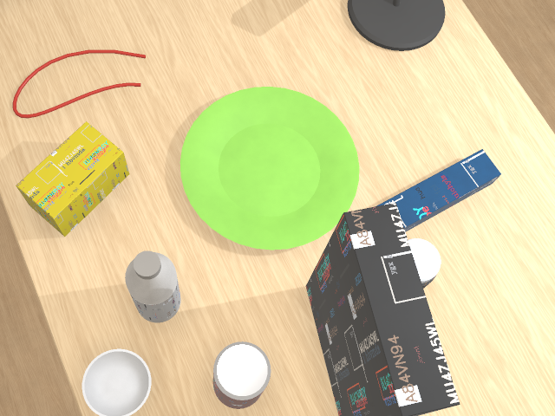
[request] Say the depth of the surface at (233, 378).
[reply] 76.0 cm
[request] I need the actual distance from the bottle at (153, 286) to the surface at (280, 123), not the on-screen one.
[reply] 36.4 cm
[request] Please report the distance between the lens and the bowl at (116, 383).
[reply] 85.9 cm
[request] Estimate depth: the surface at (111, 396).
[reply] 85.2 cm
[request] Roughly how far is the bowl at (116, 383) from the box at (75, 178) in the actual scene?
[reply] 27.3 cm
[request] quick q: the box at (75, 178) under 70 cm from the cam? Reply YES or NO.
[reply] NO
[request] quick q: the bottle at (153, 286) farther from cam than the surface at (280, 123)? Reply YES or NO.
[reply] NO
